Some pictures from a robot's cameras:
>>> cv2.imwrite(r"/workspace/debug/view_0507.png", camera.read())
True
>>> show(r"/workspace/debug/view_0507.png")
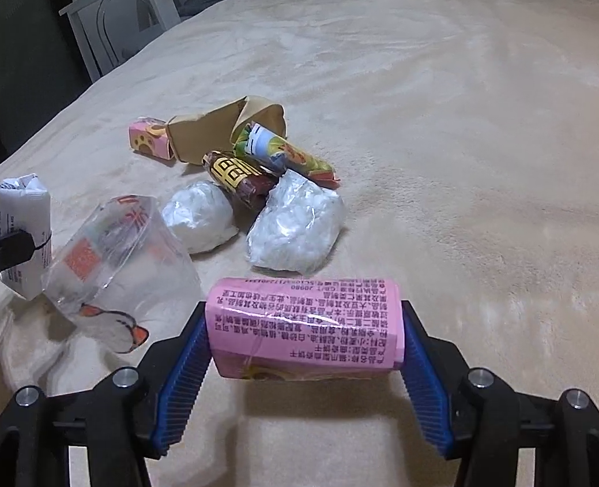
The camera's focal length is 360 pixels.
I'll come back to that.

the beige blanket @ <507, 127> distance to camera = 25.0 centimetres
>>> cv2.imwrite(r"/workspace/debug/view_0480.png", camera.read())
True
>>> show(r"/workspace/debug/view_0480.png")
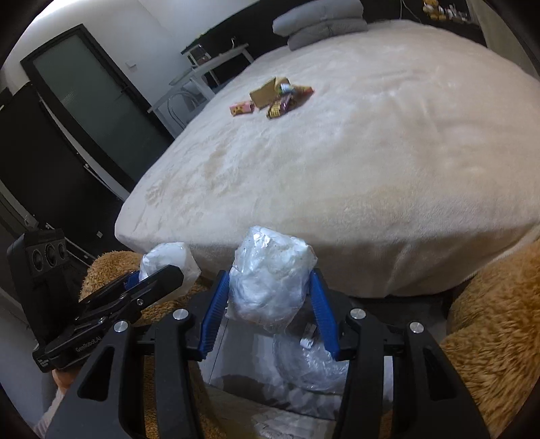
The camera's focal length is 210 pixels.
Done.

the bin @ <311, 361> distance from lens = 48.1 centimetres
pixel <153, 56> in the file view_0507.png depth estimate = 63.2 centimetres
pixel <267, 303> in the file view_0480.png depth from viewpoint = 9.9 centimetres
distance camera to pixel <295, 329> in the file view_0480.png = 51.7 centimetres
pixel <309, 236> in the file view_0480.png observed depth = 22.0 centimetres
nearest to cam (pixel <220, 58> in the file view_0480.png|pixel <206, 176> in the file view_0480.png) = Pixel <206, 176> in the file view_0480.png
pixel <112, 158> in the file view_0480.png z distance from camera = 114.9 centimetres
